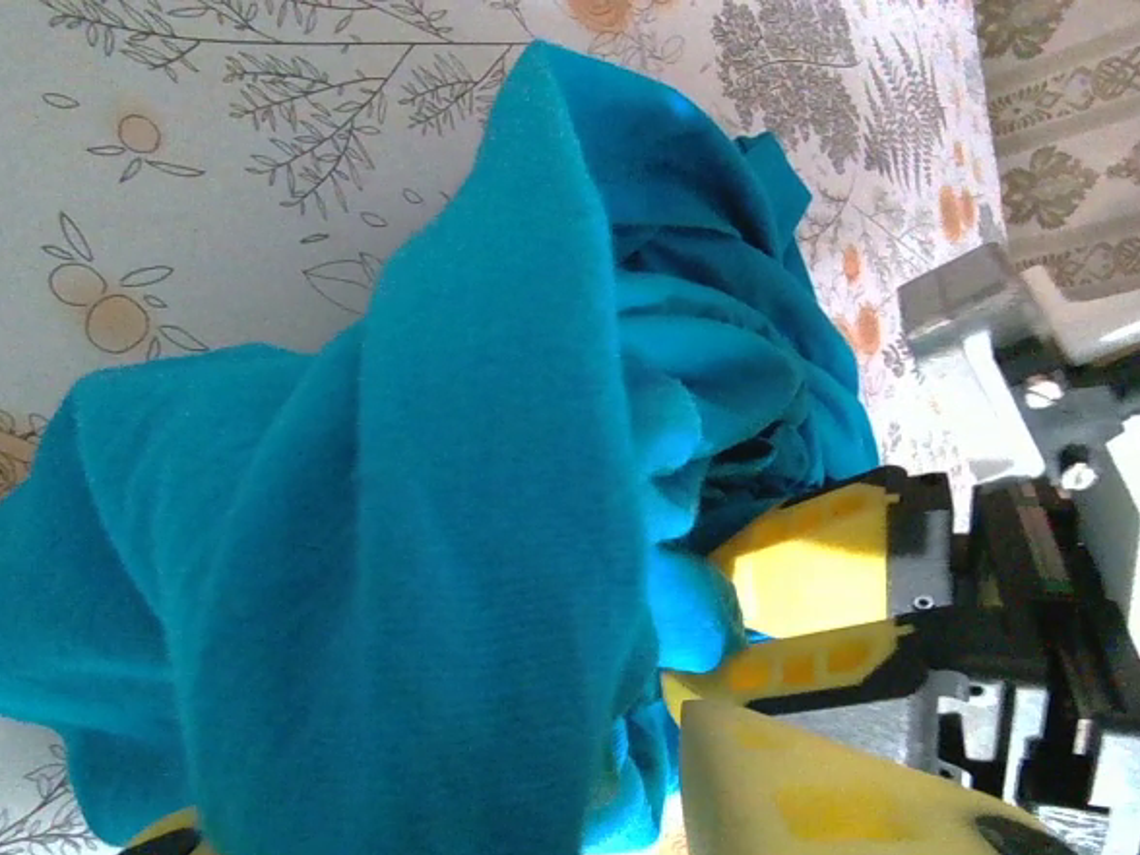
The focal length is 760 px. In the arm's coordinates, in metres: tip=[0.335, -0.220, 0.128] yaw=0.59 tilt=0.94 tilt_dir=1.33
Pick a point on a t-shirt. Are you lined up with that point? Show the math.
T-shirt: pixel (431, 485)
Where the gripper would land, going straight down: (239, 663)
Offset right in the picture ≈ -0.032 m (measured parallel to the ground, though from here the point appears right of the landing spot)
Offset up in the picture ≈ 0.029 m
Picture right, in the arm's axes = (cos(yaw), sin(yaw)) = (cos(0.59), sin(0.59)) = (0.831, 0.556)
Picture up, in the arm's axes = (-sin(yaw), cos(yaw)) = (-0.556, 0.831)
Move = offset right × picture right + offset up × picture up = -0.032 × (0.831, 0.556) + 0.029 × (-0.556, 0.831) = (-0.043, 0.006) m
Goal = tip + move = (0.335, -0.220) + (-0.043, 0.006) = (0.292, -0.214) m
Length of the move = √((-0.043)² + 0.006²) = 0.043 m
Lined up (within 0.02 m)? 0.043 ≥ 0.02, so no
